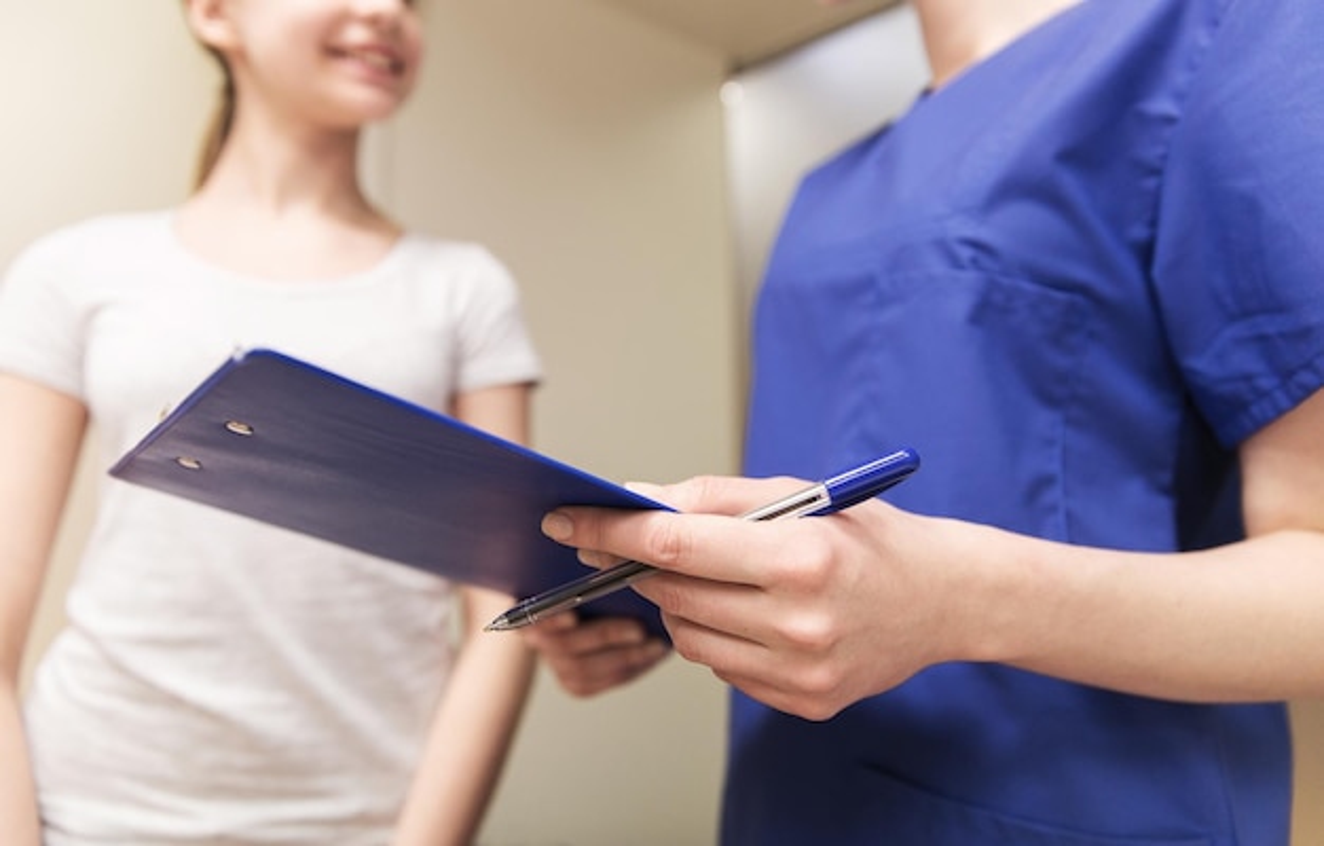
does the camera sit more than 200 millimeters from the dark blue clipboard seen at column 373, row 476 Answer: yes
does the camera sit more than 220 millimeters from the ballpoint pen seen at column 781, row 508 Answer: yes
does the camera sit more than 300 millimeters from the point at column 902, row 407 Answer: yes
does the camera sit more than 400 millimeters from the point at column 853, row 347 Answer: yes
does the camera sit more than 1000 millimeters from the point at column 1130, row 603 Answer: no
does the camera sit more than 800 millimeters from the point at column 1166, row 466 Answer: no
